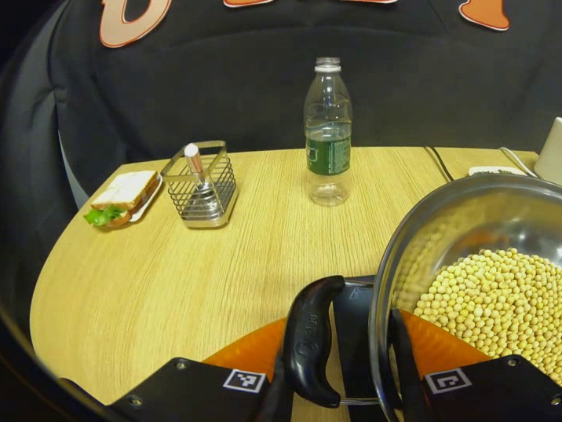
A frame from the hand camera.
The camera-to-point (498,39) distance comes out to 24 cm.
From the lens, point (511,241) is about 15 cm away.
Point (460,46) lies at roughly 29 cm from the camera.
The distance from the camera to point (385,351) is 8 cm.
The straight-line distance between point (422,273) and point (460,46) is 52 cm.
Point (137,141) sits 54 cm from the camera.
